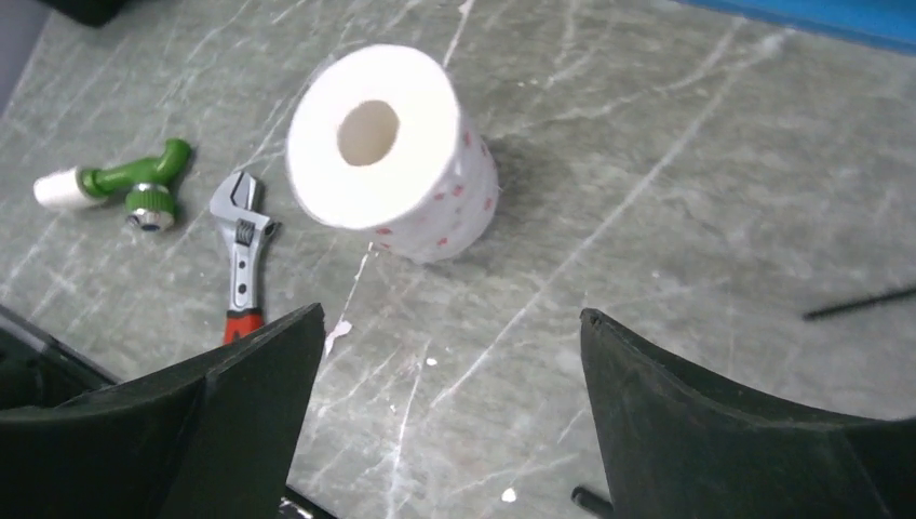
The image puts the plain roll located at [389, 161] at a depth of 26.1 centimetres.
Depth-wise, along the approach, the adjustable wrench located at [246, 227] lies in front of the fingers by 19.7 centimetres.
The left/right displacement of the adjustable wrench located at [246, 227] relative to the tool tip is 18.5 centimetres to the left.
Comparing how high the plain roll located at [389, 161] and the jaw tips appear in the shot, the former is higher.
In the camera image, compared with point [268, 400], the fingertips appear higher.
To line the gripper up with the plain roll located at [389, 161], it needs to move 3.8 centimetres to the left.
